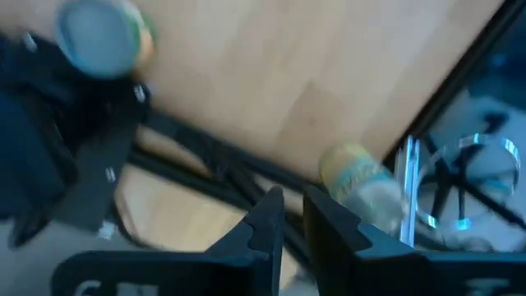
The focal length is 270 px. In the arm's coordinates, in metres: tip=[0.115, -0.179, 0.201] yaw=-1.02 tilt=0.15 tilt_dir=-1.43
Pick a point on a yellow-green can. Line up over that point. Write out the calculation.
Yellow-green can: pixel (362, 182)
Where the gripper would land: (248, 93)
Offset right in the image ≈ 0.099 m
Offset up in the image ≈ -0.069 m
Image right, in the arm's axes = (cos(yaw), sin(yaw)) = (cos(-1.02), sin(-1.02)) = (0.523, -0.852)
Image up, in the arm's axes = (-sin(yaw), cos(yaw)) = (0.852, 0.523)
Move = offset right × image right + offset up × image up = 0.099 × (0.523, -0.852) + (-0.069) × (0.852, 0.523) = (-0.007, -0.120) m
Goal = tip + move = (0.115, -0.179) + (-0.007, -0.120) = (0.108, -0.299) m
Distance to move = √((-0.007)² + (-0.120)²) = 0.120 m
Lined up before the move (within 0.02 m)? 0.120 ≥ 0.02, so no
